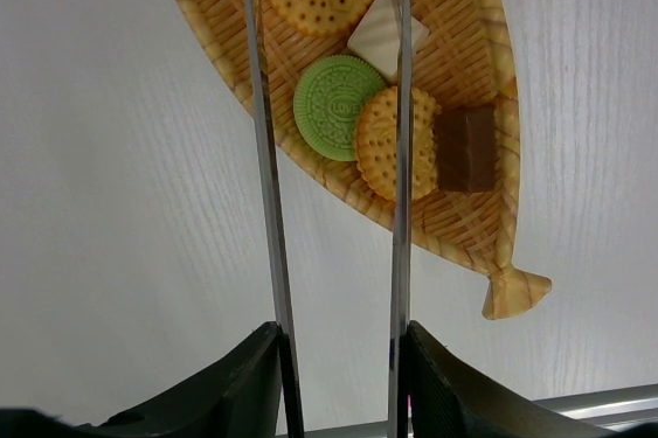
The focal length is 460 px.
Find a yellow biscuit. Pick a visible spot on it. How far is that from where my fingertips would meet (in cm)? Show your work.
Where the fingertips would meet: at (340, 332), depth ≈ 14.9 cm
Yellow biscuit: at (312, 13), depth ≈ 18.5 cm
Ahead = object depth − fingertip depth = 18.5 − 14.9 = 3.6 cm
Right of the fingertips ≈ -1.1 cm
Down from the fingertips ≈ -12.6 cm
Straight-line distance = √(ahead² + right² + down²) = √(3.6² + (-1.1)² + (-12.6)²) = 13.2 cm
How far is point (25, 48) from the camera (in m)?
0.213
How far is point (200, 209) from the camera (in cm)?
24.5
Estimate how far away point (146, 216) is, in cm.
24.8
